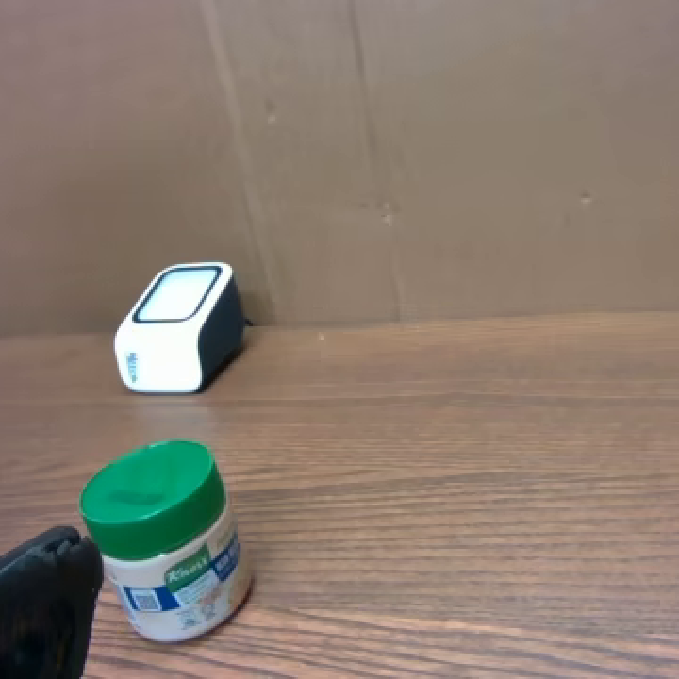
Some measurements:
[request] Would taping a card over the right half of the image leave the green-lidded jar mostly uncovered?
[reply] Yes
[request] With the camera turning rightward, would whatever is at the centre of the current view leave the shot later or earlier than the green-lidded jar?
[reply] Later
